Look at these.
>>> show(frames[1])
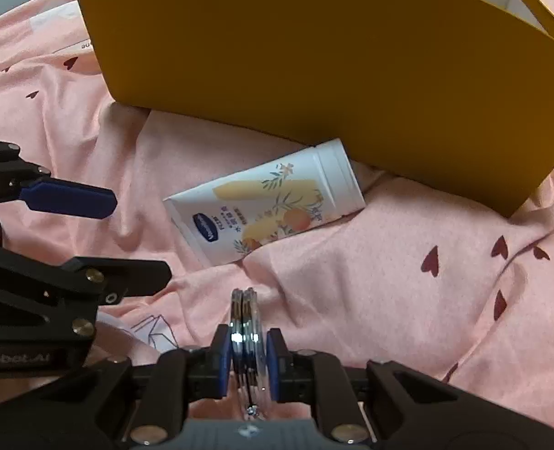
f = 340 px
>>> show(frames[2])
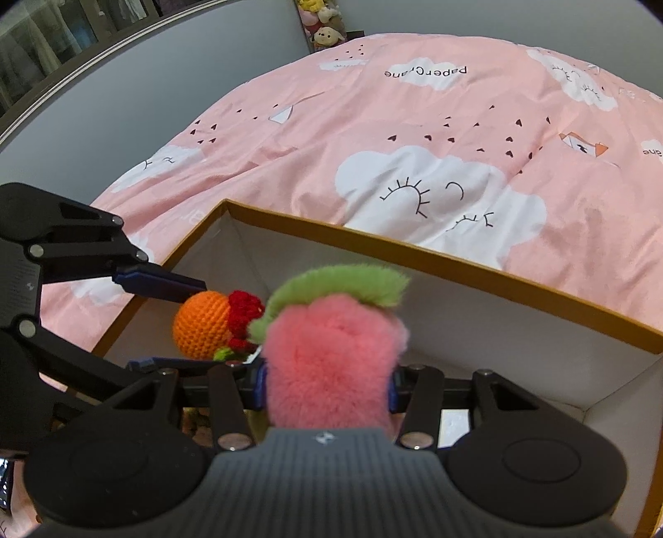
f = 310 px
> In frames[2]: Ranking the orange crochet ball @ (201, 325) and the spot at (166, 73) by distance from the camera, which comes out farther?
The spot at (166, 73)
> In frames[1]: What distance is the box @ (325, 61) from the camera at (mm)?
152 mm
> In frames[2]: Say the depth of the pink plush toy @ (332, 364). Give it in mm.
101 mm
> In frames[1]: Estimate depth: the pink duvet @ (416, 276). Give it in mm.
154 mm
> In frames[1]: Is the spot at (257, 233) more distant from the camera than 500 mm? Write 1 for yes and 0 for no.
0
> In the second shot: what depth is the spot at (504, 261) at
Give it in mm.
241 mm
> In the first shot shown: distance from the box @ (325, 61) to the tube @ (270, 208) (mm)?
83 mm
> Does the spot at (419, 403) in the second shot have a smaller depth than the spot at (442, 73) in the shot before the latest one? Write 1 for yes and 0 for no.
1
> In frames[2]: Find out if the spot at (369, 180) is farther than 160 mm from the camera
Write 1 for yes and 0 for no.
1
